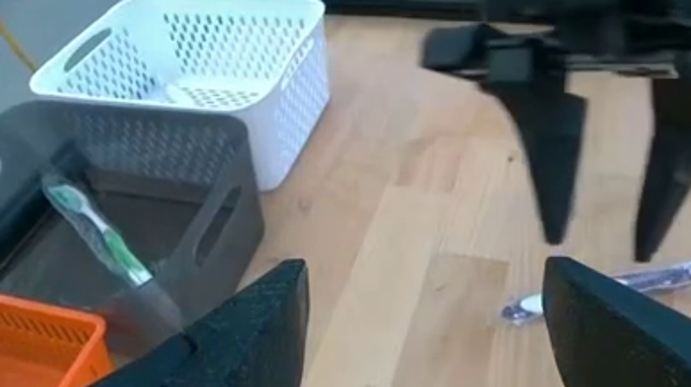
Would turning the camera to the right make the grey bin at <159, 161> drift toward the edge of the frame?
Yes.
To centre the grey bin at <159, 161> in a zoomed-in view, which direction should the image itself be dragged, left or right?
Right.
